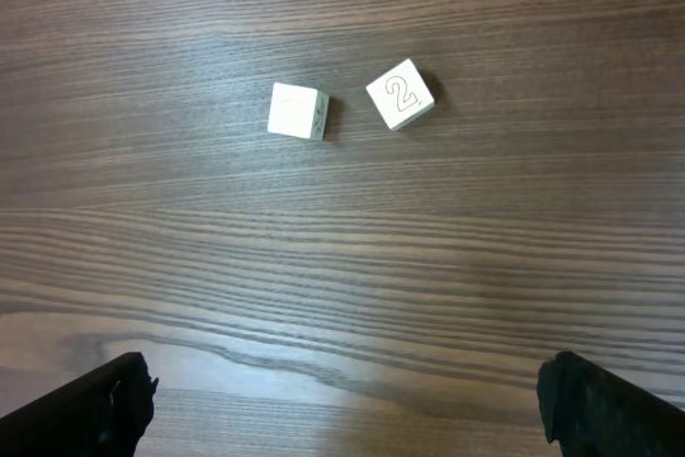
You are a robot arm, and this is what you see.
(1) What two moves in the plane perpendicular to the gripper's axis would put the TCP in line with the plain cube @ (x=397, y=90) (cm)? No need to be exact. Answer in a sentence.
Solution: Move the gripper 3 cm to the right and 4 cm up.
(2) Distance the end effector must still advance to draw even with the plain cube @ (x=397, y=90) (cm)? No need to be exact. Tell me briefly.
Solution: That'd be 18 cm.
